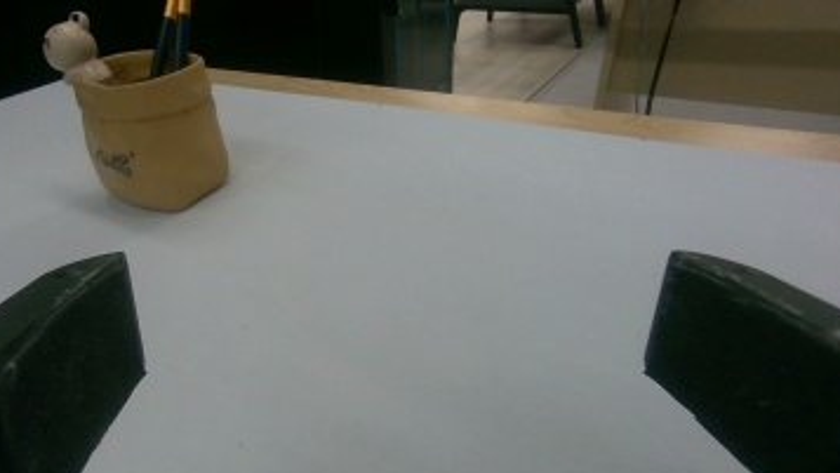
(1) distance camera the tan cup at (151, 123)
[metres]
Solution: 0.278 m
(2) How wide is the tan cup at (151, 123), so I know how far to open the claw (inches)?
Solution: 3.1 in
